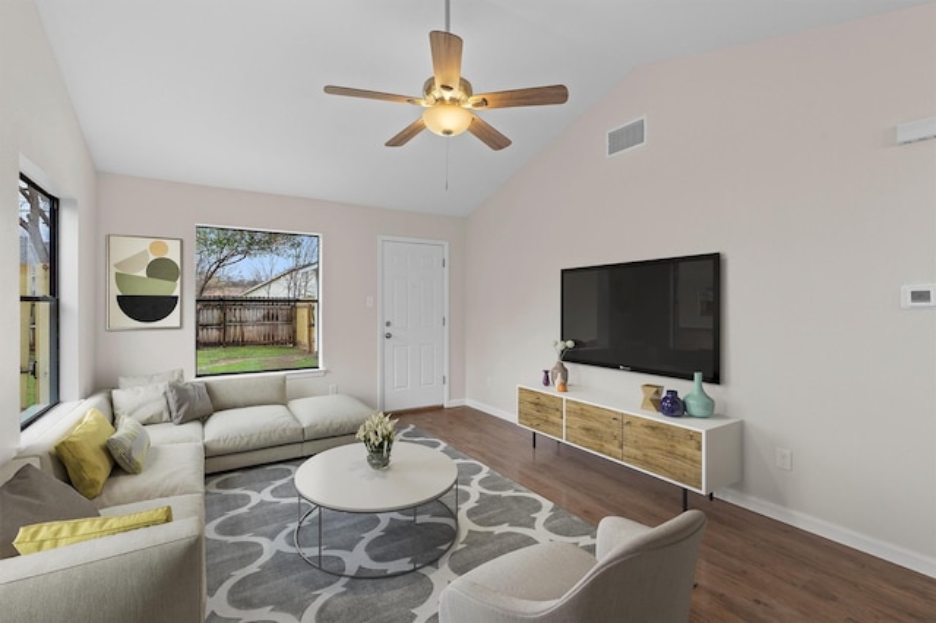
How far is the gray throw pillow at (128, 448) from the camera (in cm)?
238.1
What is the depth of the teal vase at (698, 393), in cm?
288.3
